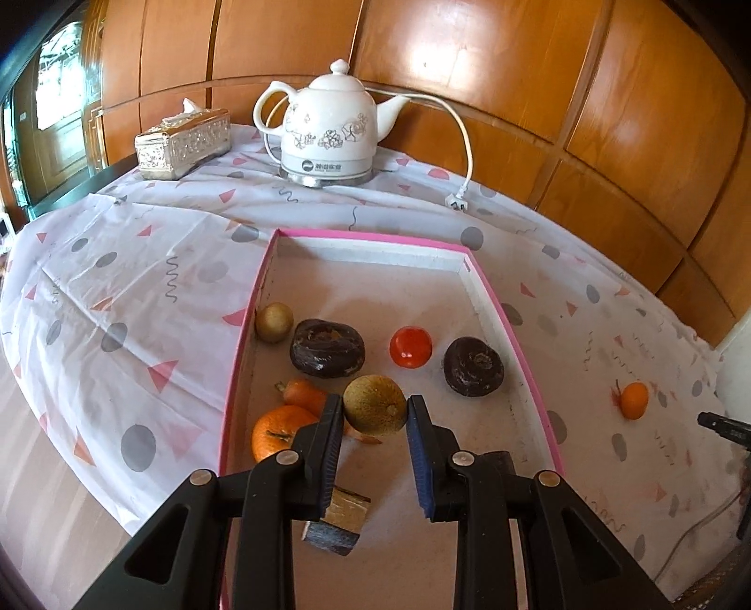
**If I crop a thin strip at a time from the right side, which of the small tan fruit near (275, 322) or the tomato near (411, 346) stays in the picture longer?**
The small tan fruit

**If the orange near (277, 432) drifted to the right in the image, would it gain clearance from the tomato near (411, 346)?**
No

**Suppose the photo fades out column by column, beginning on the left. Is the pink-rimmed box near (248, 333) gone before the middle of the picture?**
Yes

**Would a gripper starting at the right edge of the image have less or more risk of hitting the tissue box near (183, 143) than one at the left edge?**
Less

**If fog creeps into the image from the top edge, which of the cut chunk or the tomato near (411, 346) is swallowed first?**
The tomato

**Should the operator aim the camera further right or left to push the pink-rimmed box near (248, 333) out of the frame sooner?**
Right

